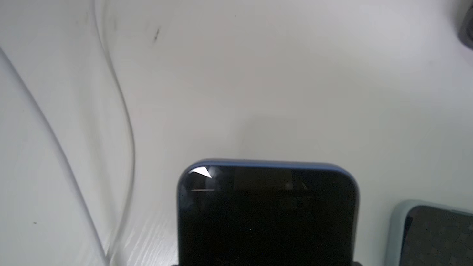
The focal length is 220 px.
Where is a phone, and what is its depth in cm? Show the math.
Position in the image: (266, 218)
Opposite edges: (179, 255), (352, 255)
Span in the image = 352 - 179 = 173 px
True span ~ 6.7 cm
Distance = focal length * true span / span in the image = 220 * 6.7 / 173 = 8.5 cm
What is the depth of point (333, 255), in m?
0.084
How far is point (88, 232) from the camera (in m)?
0.137
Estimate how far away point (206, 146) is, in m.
0.145
